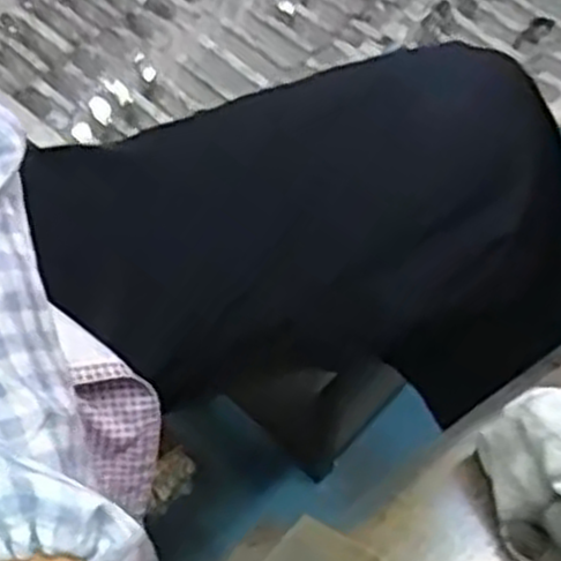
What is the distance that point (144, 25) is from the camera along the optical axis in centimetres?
96.1

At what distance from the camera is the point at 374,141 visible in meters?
0.524

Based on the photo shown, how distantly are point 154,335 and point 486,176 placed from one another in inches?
8.06

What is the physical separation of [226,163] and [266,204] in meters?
0.033

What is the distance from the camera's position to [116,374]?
48.6cm

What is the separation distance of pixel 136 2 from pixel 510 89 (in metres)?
0.605

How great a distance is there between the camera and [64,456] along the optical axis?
369 millimetres

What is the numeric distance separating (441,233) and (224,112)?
0.463 ft

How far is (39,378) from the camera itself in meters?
0.381

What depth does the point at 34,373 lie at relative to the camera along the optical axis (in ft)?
1.244

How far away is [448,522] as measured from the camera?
457 mm

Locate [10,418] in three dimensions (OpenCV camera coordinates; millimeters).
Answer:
(-108, 55, 353)

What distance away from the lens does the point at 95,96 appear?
35.50 inches

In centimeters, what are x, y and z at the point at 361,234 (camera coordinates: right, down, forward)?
(4.5, -2.5, 53.1)

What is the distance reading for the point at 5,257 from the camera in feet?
1.283

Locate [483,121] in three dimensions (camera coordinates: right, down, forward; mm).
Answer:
(106, -83, 509)

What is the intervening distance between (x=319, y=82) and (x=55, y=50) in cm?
50.9

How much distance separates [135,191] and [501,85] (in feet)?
0.681
